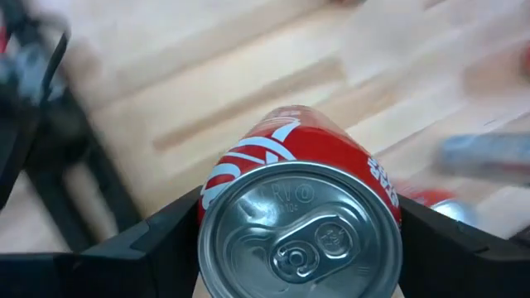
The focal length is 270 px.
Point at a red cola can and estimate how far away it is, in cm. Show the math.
Location: (299, 217)
Endpoints: (199, 201), (397, 201)
Size in pixels = 397 − 199 = 198 px
Physical size ≈ 5.9 cm
Distance from the camera = focal length × physical size ÷ size in pixels = 270 × 5.9 ÷ 198 = 8.0 cm
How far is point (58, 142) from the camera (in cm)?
23.1
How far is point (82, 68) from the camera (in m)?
0.282
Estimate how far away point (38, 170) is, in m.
0.252
